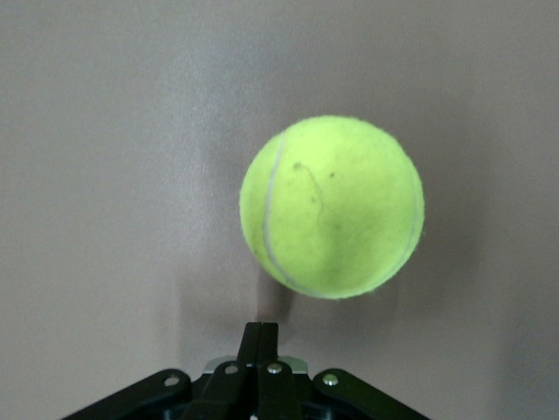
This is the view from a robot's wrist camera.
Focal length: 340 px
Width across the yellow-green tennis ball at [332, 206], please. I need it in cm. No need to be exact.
6 centimeters
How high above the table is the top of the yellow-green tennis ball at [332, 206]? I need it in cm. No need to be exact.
5 centimeters
